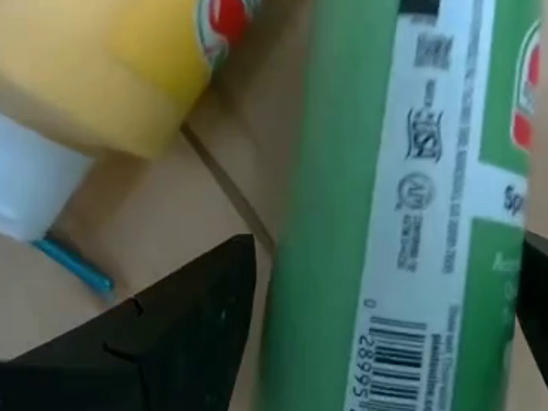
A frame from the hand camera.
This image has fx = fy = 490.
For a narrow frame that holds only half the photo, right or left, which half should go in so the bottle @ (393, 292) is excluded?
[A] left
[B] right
[A]
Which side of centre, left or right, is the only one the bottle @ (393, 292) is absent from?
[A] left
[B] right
[A]
